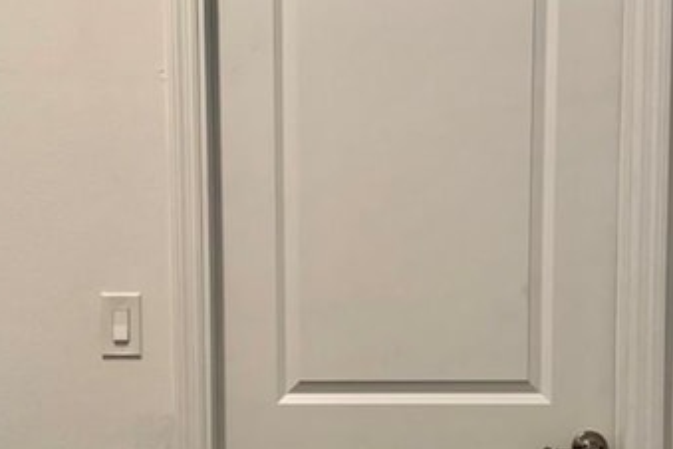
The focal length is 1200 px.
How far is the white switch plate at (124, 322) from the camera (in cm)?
230.1
